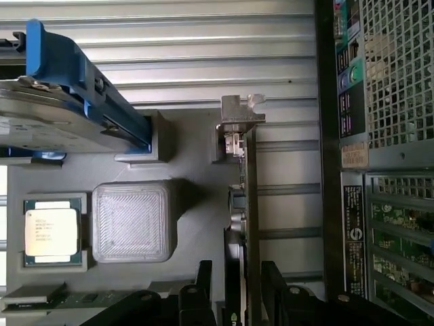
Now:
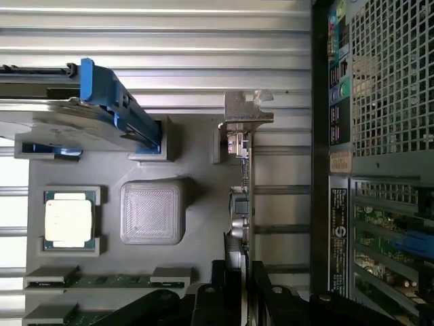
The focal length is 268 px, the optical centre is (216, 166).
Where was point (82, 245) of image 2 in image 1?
[67, 259]
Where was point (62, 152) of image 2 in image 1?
[43, 156]
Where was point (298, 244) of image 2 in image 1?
[309, 249]
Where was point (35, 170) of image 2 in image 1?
[14, 177]
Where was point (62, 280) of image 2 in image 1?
[45, 301]
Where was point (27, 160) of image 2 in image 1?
[5, 166]
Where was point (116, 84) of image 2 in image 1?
[80, 59]
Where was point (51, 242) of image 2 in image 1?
[33, 257]
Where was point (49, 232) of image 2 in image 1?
[30, 246]
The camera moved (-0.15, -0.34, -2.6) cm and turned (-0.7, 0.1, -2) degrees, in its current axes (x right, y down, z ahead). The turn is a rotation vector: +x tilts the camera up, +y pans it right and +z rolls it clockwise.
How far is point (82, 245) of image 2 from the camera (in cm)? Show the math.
Same point in image 1: (67, 259)
Lens distortion: small
With the camera's turn undone = (67, 259) rotated by (0.7, -0.1, 2) degrees = (64, 250)
Disparity in x = 64 - 82 = -18 px
Pixels from centre = 64 - 216 = -152 px
Depth = (focal length × move right - pixels from centre × move ahead) / disparity = (268 × (-0.15) - (-152) × (-2.6)) / (-18) = (-40.2 - 395.2) / (-18) = -435.4 / (-18) = 24.2 cm
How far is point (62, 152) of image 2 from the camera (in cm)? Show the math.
Same point in image 1: (43, 156)
Lens distortion: small
With the camera's turn undone = (43, 156) rotated by (0.7, -0.1, 2) degrees = (43, 147)
Disparity in x = 43 - 62 = -19 px
Pixels from centre = 43 - 216 = -173 px
Depth = (focal length × move right - pixels from centre × move ahead) / disparity = (268 × (-0.15) - (-173) × (-2.6)) / (-19) = (-40.2 - 449.8) / (-19) = -490 / (-19) = 25.8 cm
